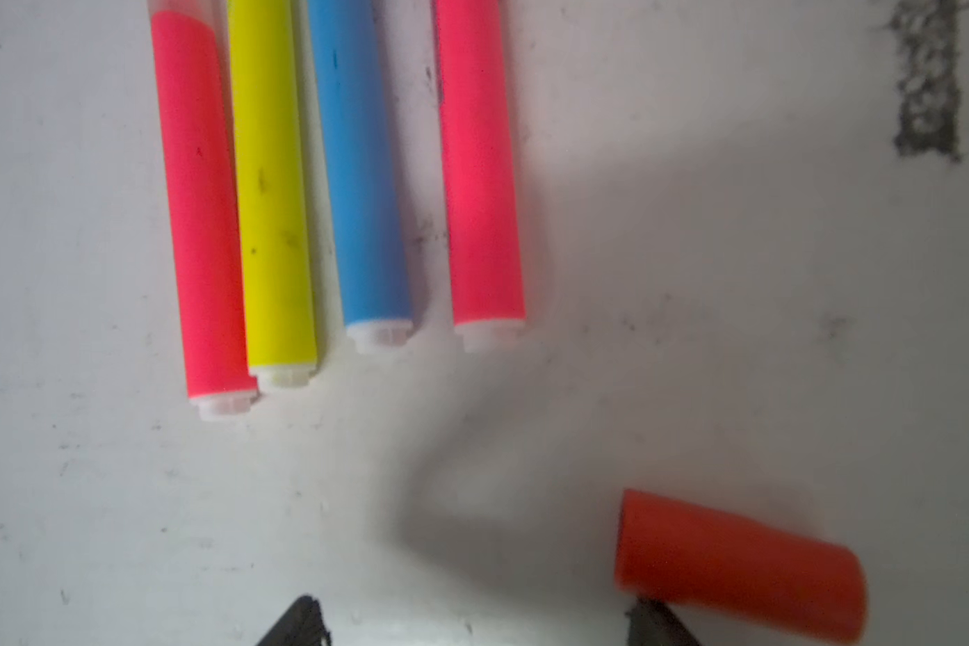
<question>Which direction, right or left, would a robot push the translucent whitish cap seen at (375, 336) to get it to the small solid red plastic cap seen at (704, 556)?</question>
<answer>right</answer>
<question>The translucent whitish cap seen at (375, 336) remains still. In the picture, must the small solid red plastic cap seen at (704, 556) travel down or up to get to it?</question>
<answer>up</answer>
